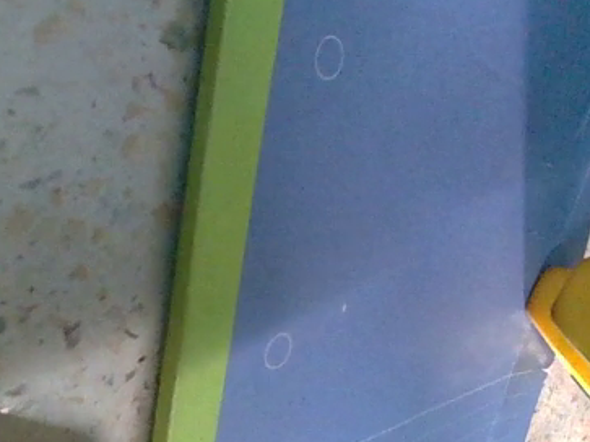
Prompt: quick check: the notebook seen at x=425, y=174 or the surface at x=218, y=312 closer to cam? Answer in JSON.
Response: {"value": "surface at x=218, y=312"}

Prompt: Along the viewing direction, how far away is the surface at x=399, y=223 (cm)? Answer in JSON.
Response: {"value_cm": 12.5}

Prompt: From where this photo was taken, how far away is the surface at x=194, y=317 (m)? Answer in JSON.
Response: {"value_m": 0.092}

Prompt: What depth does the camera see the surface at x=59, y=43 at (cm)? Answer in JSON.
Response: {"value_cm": 7.1}

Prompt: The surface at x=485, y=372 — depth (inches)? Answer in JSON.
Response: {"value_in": 6.9}

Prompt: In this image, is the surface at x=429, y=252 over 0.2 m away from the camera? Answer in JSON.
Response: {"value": false}

